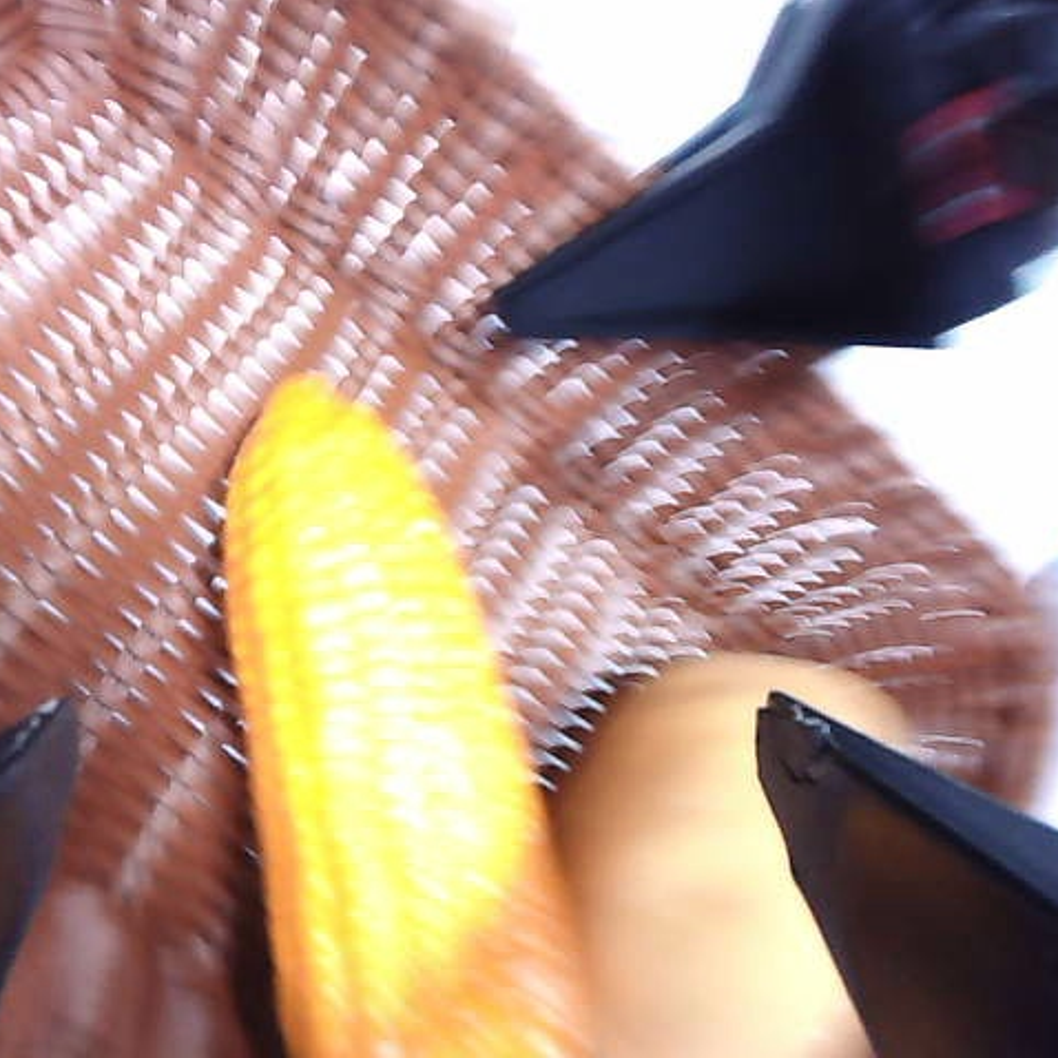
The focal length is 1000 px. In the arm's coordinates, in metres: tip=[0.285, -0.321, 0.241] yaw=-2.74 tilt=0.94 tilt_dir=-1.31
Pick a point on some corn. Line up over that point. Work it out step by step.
Corn: at (417, 913)
Where the gripper would land: (366, 840)
Gap right in the image ~ 0.009 m
Gap up in the image ~ -0.012 m
Image right, in the arm's axes = (cos(yaw), sin(yaw)) = (cos(-2.74), sin(-2.74)) = (-0.920, -0.391)
Image up, in the arm's axes = (-sin(yaw), cos(yaw)) = (0.391, -0.920)
Move = gap right * image right + gap up * image up = 0.009 * (-0.920, -0.391) + (-0.012) * (0.391, -0.920) = (-0.013, 0.008) m
New position = tip + move = (0.285, -0.321) + (-0.013, 0.008) = (0.272, -0.313) m
Length of the move = sqrt((-0.013)**2 + 0.008**2) = 0.015 m
Lined up to begin with (within 0.02 m)? 0.015 < 0.02, so yes
